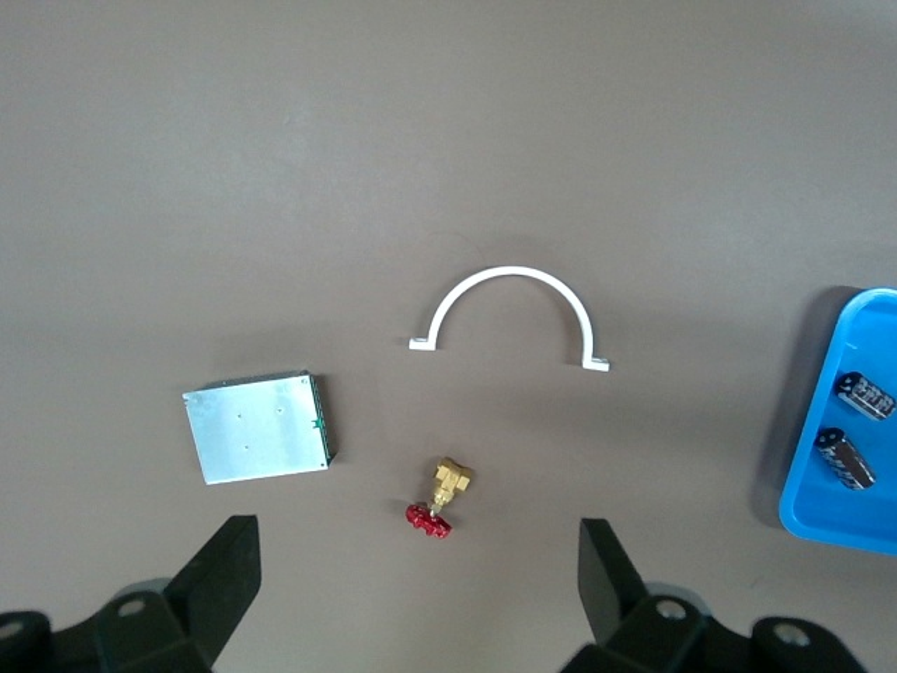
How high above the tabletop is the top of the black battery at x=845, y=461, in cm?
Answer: Roughly 3.6 cm.
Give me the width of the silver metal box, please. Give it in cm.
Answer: Roughly 13.3 cm.
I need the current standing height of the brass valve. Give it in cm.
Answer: Roughly 2.6 cm.
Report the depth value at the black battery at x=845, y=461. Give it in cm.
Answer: Roughly 53.9 cm.
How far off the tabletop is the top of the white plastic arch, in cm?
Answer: Roughly 2.6 cm.
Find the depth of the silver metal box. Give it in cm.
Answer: Roughly 54.2 cm.
